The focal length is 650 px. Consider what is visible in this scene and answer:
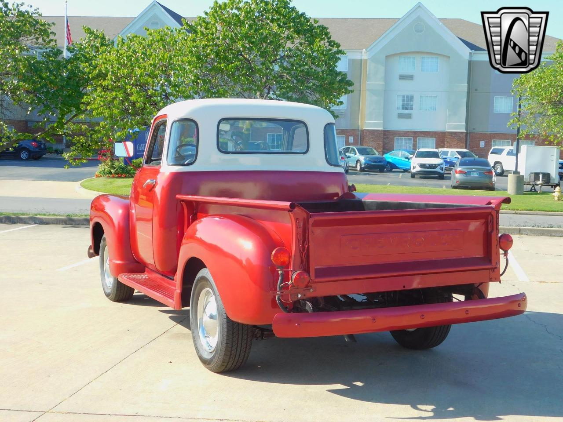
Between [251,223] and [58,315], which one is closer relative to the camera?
[251,223]

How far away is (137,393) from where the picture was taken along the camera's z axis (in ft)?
14.6

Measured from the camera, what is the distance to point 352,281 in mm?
4344

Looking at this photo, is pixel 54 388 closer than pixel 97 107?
Yes

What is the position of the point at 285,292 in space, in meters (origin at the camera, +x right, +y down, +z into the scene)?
(0.03, 0.53, 4.20)

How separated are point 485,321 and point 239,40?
19528 mm

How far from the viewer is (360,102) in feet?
162

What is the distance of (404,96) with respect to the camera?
4925 centimetres

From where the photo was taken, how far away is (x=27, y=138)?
14.2 meters

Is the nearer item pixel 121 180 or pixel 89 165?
pixel 121 180

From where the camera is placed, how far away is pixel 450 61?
48219mm

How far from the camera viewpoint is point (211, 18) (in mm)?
24375

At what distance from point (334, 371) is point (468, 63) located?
154 feet

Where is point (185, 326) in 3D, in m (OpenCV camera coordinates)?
(-0.92, 1.11, 6.23)

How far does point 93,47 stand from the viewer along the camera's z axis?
1541 cm

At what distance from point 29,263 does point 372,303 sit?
19.5ft

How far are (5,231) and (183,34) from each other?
13.6 metres

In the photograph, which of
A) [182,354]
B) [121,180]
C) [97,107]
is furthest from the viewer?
[121,180]

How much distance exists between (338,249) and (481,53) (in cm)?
4771

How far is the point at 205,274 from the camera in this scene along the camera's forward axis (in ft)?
15.8

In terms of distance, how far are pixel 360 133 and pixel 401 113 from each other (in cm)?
349

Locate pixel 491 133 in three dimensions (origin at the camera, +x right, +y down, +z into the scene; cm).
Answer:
(1599, -590, 4925)

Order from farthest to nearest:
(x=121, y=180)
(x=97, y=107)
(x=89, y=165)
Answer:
(x=89, y=165) → (x=121, y=180) → (x=97, y=107)
